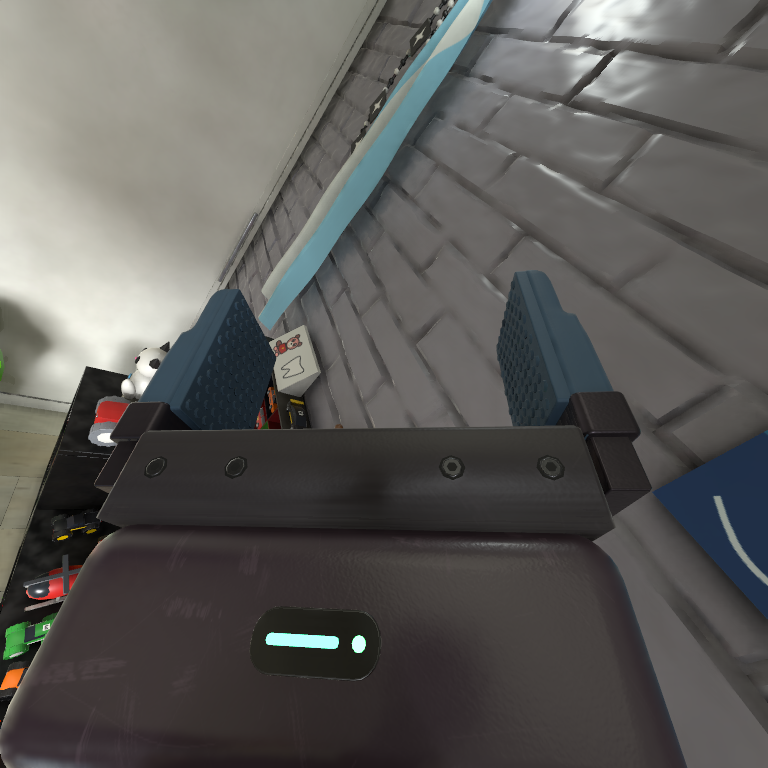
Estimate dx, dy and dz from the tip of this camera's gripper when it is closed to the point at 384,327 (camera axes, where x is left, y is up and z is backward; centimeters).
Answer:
(-0.3, 7.1, -43.2)

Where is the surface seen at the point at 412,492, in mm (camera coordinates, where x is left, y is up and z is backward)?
(-5, -20, -61)

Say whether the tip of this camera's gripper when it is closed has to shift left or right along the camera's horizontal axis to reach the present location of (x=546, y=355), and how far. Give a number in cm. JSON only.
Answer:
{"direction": "right", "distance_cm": 4.5}

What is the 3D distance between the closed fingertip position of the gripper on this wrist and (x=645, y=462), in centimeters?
28.0

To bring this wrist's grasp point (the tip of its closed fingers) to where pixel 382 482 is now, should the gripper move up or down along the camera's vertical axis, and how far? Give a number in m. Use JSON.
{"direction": "down", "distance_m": 0.043}

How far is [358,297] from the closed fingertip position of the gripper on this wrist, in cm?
52.7

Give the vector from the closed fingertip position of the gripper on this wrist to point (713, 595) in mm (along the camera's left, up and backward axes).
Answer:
(-231, -171, -101)

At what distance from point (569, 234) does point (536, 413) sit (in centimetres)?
36.7

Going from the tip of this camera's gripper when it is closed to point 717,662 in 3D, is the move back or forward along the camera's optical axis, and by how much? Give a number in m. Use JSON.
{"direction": "forward", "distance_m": 0.093}

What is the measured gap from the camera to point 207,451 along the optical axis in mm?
70

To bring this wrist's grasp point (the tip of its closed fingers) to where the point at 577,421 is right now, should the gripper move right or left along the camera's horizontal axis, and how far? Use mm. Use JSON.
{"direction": "right", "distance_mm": 45}

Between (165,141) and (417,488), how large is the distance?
1.287 metres

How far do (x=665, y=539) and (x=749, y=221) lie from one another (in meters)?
0.263

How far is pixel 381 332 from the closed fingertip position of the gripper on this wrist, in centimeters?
43.9

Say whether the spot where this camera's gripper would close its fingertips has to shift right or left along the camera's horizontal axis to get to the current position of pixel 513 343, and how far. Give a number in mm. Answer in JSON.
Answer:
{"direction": "right", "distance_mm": 46}

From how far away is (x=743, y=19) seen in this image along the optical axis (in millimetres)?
306

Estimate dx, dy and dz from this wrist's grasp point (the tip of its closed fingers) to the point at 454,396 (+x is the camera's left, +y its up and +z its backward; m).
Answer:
(-0.094, -0.041, -0.299)

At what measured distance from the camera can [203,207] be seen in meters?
1.082

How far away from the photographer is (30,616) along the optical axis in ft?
2.754

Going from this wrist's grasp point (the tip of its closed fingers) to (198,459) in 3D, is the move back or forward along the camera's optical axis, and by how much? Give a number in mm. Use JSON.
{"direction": "back", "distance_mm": 60}
